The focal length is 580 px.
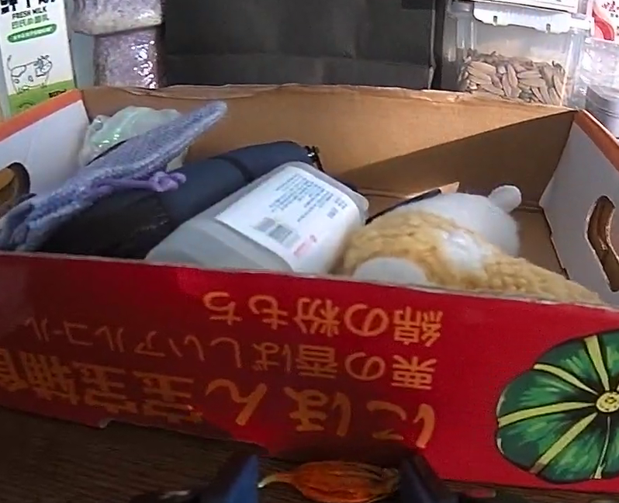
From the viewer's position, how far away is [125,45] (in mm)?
550

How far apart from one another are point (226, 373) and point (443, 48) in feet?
1.302

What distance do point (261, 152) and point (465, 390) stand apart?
0.137 m

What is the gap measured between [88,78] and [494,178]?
0.467m

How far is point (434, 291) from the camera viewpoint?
13.1 cm

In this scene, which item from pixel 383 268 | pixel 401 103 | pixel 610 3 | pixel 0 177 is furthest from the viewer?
pixel 610 3

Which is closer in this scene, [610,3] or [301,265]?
[301,265]

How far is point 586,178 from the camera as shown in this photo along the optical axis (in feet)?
0.913

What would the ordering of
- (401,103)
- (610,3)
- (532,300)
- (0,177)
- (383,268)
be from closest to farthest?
1. (532,300)
2. (383,268)
3. (0,177)
4. (401,103)
5. (610,3)

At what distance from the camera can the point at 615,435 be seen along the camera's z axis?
0.462 feet

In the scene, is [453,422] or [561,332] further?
[453,422]

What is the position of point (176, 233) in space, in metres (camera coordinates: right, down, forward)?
(-0.039, -0.006, 0.166)

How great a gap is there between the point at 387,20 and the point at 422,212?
1.061 feet

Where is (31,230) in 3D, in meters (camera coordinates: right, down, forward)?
(-0.085, -0.008, 0.162)

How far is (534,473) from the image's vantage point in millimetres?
154

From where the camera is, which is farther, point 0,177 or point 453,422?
point 0,177

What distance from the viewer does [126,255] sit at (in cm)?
16.7

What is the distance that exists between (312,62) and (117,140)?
0.236 meters

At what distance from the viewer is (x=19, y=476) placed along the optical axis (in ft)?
0.539

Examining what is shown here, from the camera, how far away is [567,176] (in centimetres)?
30.9

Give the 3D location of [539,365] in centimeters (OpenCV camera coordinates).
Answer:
(5.8, 2.8, 13.5)

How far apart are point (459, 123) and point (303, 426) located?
0.232 metres

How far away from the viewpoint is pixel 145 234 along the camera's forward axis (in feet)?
0.554
